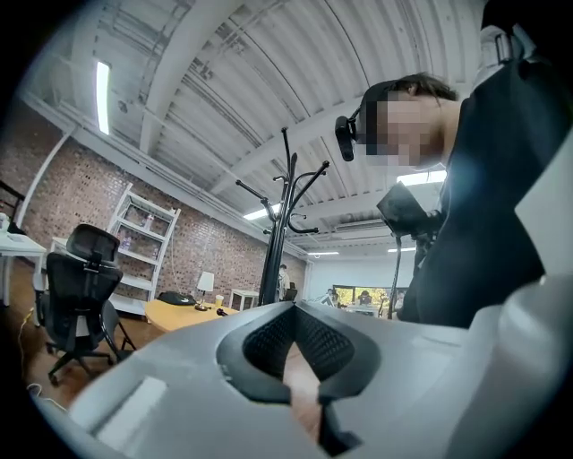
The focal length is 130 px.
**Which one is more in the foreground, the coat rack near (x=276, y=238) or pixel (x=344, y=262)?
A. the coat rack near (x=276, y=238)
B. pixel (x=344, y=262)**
A

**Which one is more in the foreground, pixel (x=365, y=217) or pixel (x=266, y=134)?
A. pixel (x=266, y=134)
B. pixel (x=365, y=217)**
A

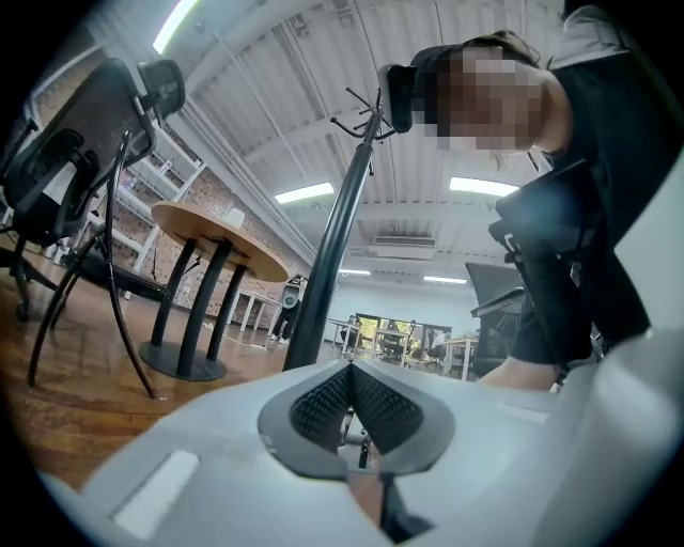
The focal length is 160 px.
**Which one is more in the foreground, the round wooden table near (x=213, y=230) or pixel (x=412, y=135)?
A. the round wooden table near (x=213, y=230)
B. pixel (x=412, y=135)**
A

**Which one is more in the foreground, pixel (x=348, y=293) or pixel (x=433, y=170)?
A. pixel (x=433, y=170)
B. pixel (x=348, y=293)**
A

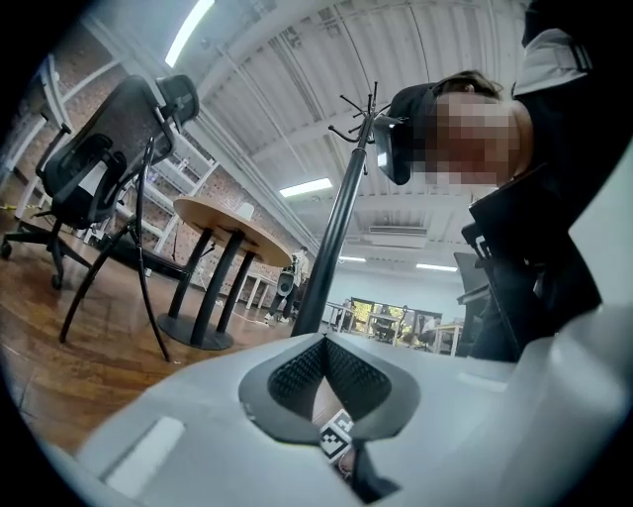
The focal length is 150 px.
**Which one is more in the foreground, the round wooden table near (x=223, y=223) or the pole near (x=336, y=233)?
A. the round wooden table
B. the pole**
B

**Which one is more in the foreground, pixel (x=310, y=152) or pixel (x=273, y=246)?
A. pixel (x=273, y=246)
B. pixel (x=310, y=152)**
A

